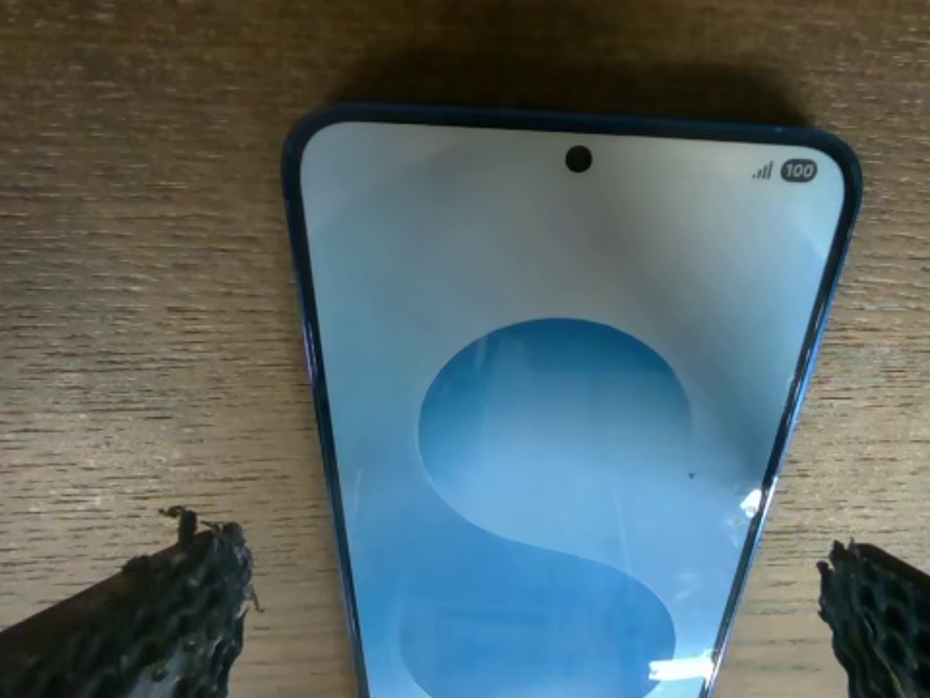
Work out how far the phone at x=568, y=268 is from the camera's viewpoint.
0.087 m, roughly.

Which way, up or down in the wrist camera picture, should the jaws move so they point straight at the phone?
Looks like up.

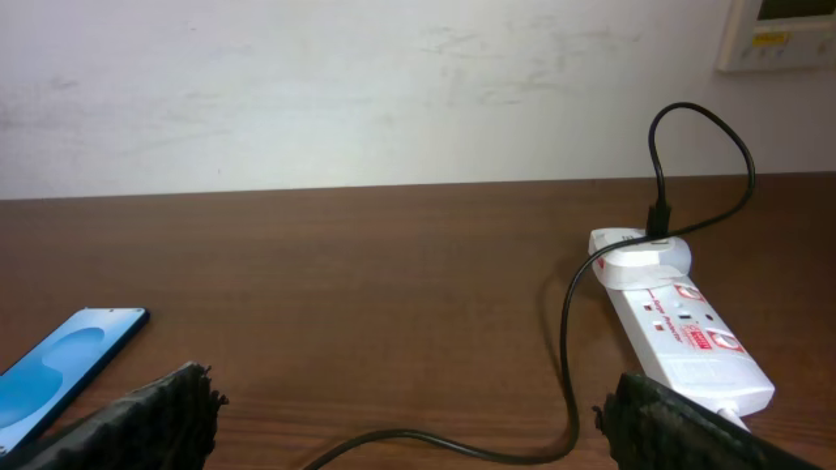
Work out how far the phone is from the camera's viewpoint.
0.324 m, roughly.

